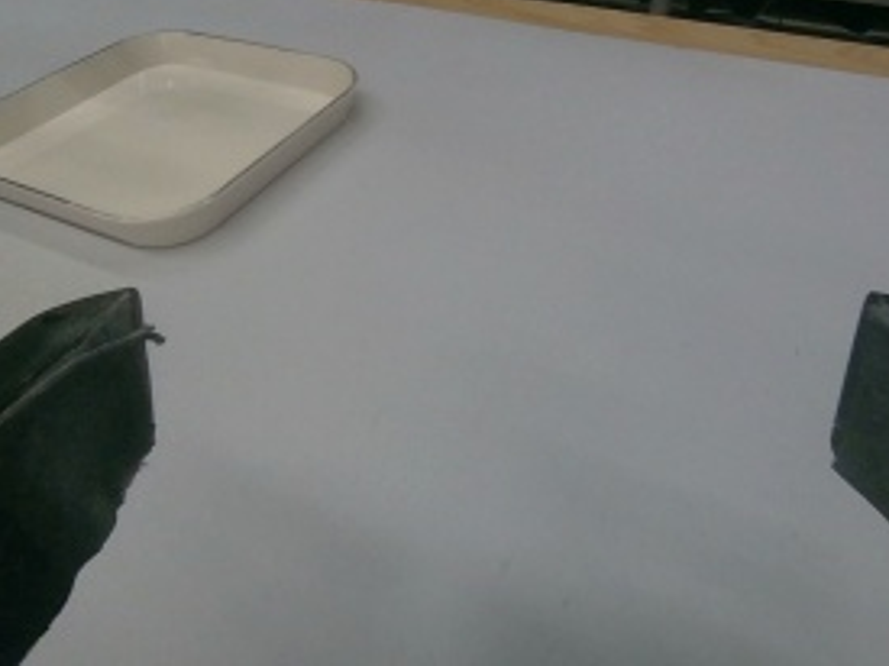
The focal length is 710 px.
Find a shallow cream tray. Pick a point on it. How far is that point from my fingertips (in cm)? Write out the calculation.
Where the fingertips would meet: at (474, 318), depth ≈ 11.2 cm
Shallow cream tray: at (137, 143), depth ≈ 32.9 cm
Forward = object depth − fingertip depth = 32.9 − 11.2 = 21.7 cm
Right of the fingertips ≈ -14.1 cm
Down from the fingertips ≈ -6.9 cm
Distance = √(forward² + right² + down²) = √(21.7² + (-14.1)² + (-6.9)²) = 26.8 cm
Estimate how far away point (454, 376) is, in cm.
21.4
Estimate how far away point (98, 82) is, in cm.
37.1
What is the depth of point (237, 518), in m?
0.181
